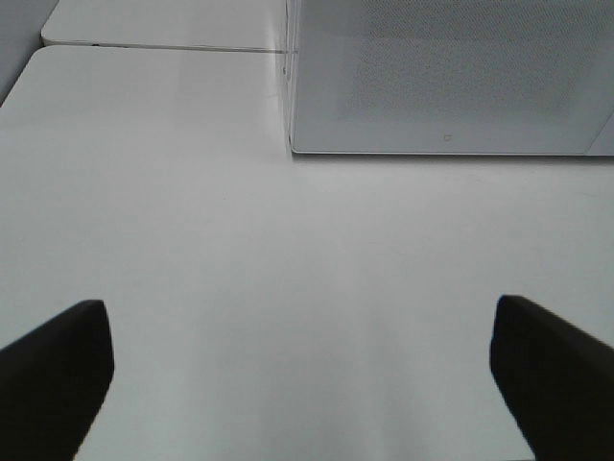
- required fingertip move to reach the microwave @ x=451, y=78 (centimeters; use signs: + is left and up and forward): -15, +3, +37
